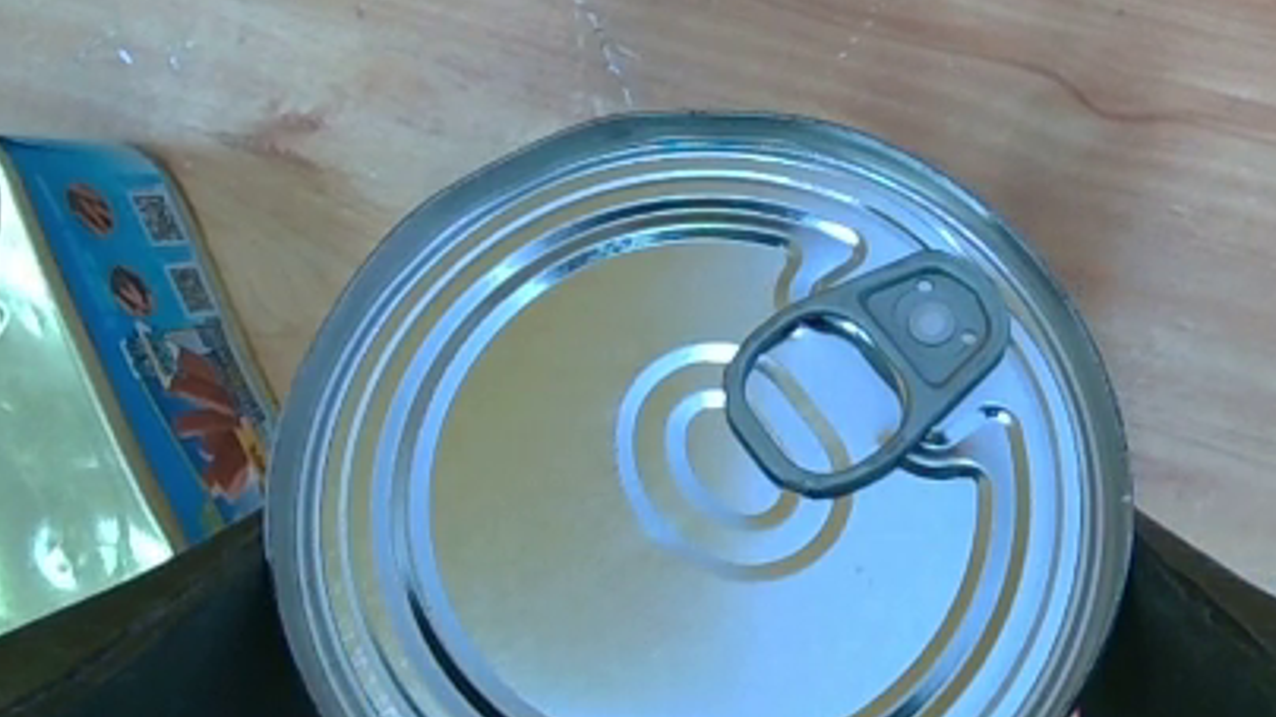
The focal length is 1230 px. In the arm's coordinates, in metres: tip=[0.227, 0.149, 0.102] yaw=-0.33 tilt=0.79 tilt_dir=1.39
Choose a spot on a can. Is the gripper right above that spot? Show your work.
Can: pixel (702, 516)
Going straight down, the gripper lands at: (708, 519)
Offset right in the image: about 0.006 m
Offset up in the image: about 0.008 m
Image right, in the arm's axes = (cos(yaw), sin(yaw)) = (cos(-0.33), sin(-0.33)) = (0.946, -0.324)
Image up, in the arm's axes = (-sin(yaw), cos(yaw)) = (0.324, 0.946)
Move = offset right * image right + offset up * image up = 0.006 * (0.946, -0.324) + 0.008 * (0.324, 0.946) = (0.008, 0.006) m
Target = tip + move = (0.227, 0.149) + (0.008, 0.006) = (0.235, 0.155) m
Length of the move = sqrt(0.008^2 + 0.006^2) = 0.010 m
Lined up (within 0.02 m)? 0.010 < 0.02, so yes
